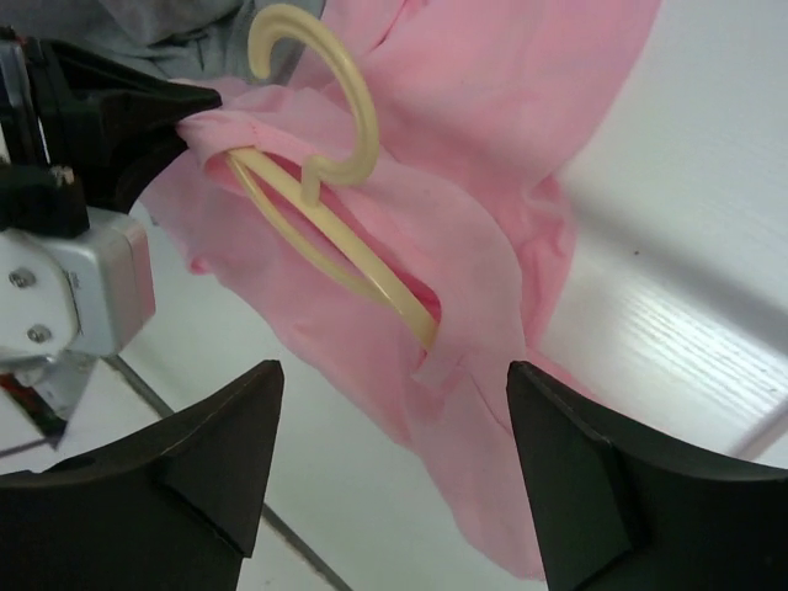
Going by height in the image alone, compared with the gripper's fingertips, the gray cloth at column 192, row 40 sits higher.
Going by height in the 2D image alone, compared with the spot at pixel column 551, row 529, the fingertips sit higher.
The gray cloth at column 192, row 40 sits 0.44 m from the gripper's fingertips.
